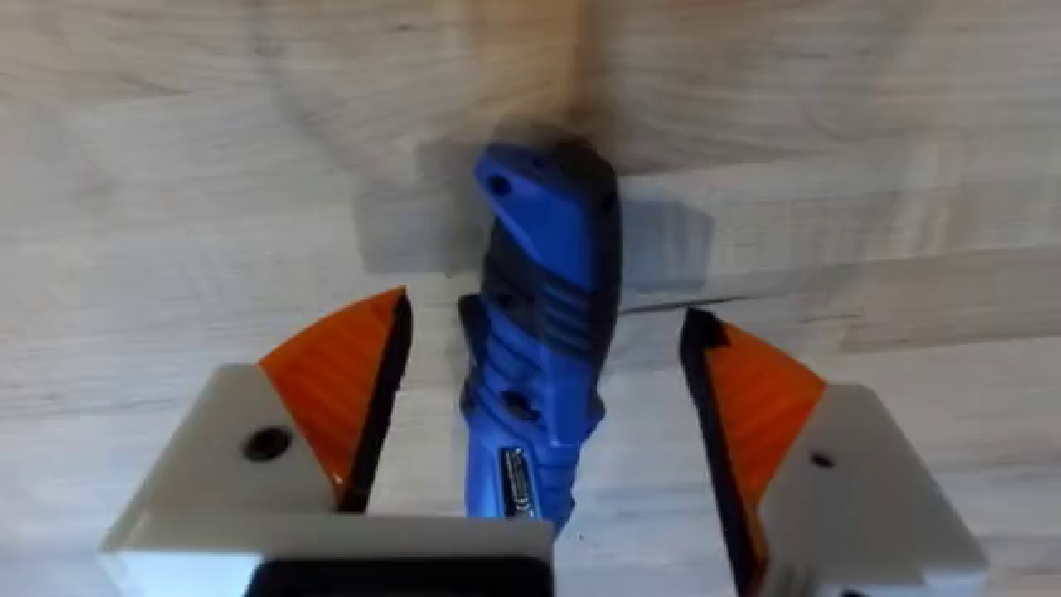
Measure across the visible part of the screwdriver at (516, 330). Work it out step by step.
Real size ~ 5.2 cm
Endpoints: (462, 324), (610, 342)
Size in the image = sqrt((610 - 462)**2 + (342 - 324)**2) = 149 px
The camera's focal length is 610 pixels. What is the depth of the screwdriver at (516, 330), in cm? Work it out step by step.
Distance = focal length * real size / size in the image = 610 * 5.2 / 149 = 21.3 cm
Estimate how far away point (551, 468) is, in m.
0.236
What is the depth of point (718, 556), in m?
0.338
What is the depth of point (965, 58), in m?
0.187
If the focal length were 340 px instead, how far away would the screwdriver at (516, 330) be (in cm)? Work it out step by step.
Distance = focal length * real size / size in the image = 340 * 5.2 / 149 = 11.9 cm
